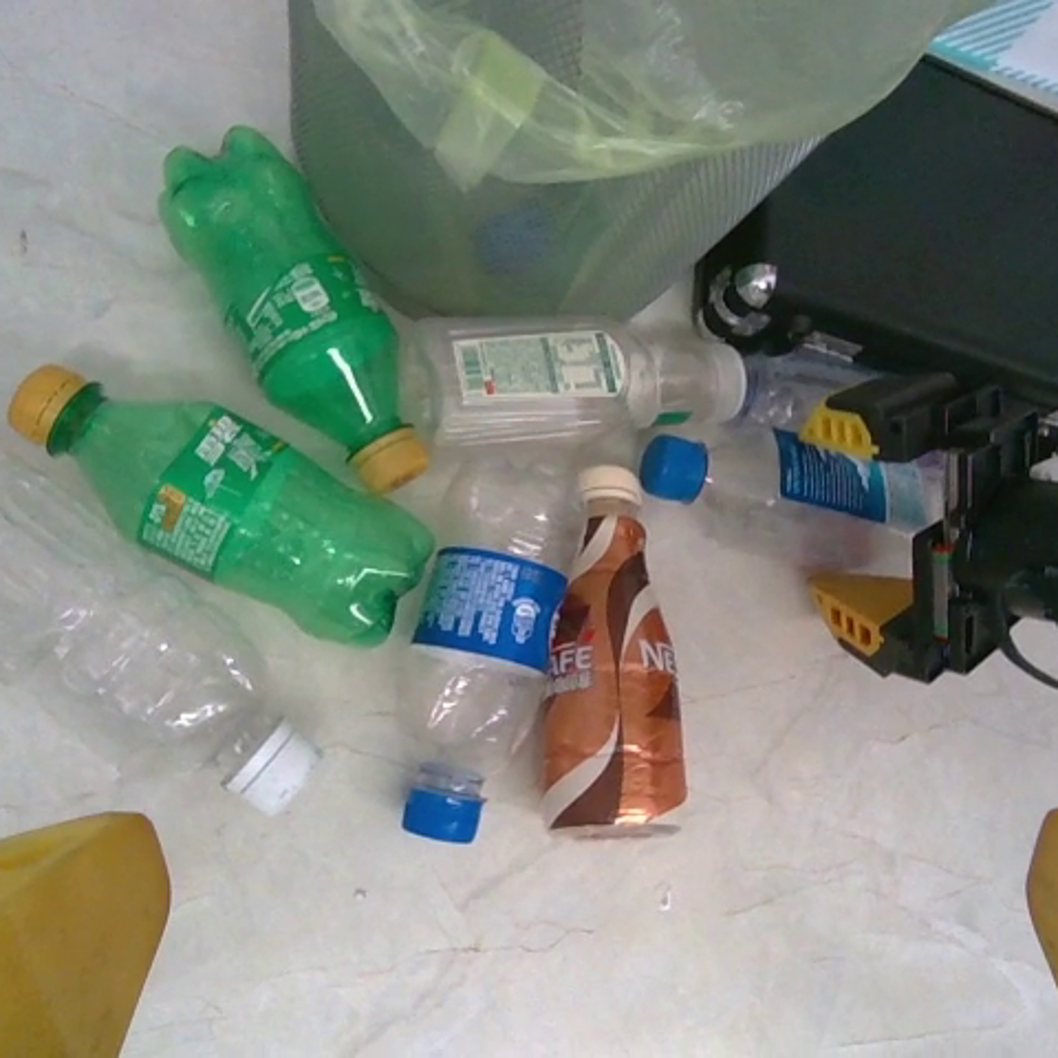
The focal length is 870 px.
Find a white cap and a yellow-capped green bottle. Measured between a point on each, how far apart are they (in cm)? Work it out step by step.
White cap: pixel (281, 765), depth ≈ 31.3 cm
Yellow-capped green bottle: pixel (201, 486), depth ≈ 31.0 cm
Gap in the image plane ≈ 10.5 cm
Depth gap = 31.3 − 31.0 = 0.3 cm
Distance = √(gap in the image plane² + depth gap²) = √(10.5² + 0.3²) = 10.5 cm
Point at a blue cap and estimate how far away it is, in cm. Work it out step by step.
Pixel: (673, 461)
Edge pixels: (641, 460), (705, 476)
Span in the image = √((705 − 641)² + (476 − 460)²) = 66 px
Physical span ≈ 3.2 cm
Depth = focal length × physical span / span in the image = 870 × 3.2 / 66 = 42.2 cm
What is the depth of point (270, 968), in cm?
33.2
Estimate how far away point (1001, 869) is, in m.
0.46
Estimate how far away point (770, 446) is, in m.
0.43
